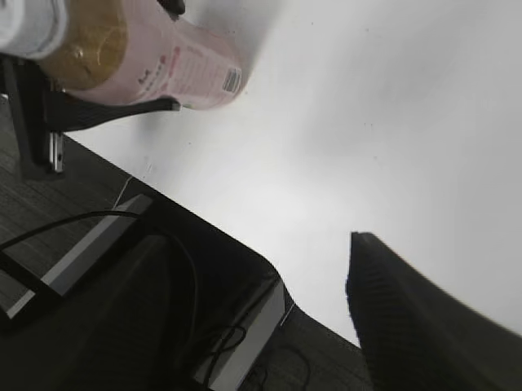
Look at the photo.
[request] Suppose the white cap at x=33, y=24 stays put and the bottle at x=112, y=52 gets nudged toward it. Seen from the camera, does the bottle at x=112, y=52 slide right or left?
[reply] left
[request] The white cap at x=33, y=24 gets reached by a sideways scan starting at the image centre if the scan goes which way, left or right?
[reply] left
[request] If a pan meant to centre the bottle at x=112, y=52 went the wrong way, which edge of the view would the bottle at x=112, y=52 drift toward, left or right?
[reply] left
